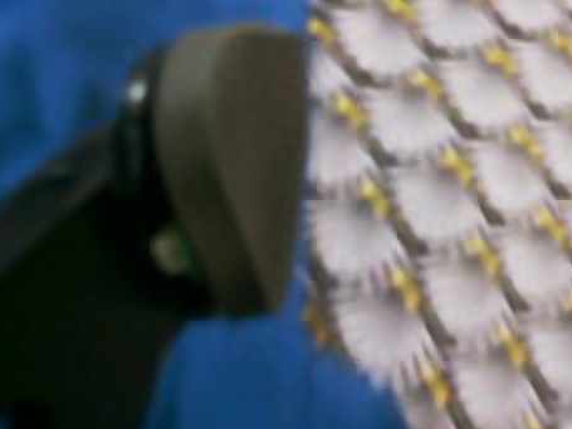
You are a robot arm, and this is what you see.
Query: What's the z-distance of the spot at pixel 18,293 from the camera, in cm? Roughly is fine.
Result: 7 centimetres.
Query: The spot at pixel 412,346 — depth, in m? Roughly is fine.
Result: 0.20 metres.
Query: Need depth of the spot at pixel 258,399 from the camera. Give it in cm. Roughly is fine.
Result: 19 centimetres.
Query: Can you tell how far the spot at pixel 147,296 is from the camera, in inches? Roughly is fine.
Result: 4 inches.
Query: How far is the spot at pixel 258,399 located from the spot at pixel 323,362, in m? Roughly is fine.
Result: 0.02 metres.
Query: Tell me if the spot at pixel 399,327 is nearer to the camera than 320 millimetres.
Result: Yes.
